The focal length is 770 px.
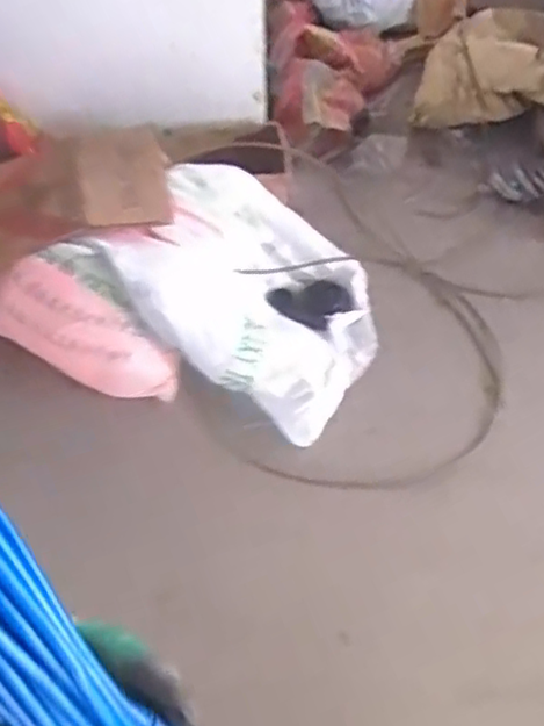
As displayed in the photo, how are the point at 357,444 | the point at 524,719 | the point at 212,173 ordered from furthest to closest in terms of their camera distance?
the point at 212,173, the point at 357,444, the point at 524,719

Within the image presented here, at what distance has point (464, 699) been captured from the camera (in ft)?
4.084

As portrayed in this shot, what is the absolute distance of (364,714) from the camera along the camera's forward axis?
1262mm

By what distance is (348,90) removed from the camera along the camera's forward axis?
2.075 meters

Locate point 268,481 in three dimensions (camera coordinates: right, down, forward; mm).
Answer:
(-7, 249, 1611)

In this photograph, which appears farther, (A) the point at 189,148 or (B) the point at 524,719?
(A) the point at 189,148

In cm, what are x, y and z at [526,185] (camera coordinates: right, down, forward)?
(66.2, -46.2, 199.7)

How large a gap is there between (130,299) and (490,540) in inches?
32.69

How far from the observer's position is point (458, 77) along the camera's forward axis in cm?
204.7

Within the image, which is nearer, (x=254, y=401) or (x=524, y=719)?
(x=524, y=719)

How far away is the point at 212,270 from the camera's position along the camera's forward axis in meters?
1.680

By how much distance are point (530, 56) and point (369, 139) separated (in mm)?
464

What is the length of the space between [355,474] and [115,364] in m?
0.553

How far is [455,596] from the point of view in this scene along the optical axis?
4.425ft

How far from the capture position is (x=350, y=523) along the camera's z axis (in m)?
1.524

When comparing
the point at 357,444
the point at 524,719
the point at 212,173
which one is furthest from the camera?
the point at 212,173

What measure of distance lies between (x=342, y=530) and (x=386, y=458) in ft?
0.603

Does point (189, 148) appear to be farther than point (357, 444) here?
Yes

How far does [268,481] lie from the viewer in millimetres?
1611

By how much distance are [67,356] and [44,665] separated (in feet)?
4.591

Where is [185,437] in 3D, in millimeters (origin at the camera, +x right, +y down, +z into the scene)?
(-189, 161, 1669)

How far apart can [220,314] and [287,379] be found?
0.196 metres

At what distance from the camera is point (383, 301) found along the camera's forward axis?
5.976ft
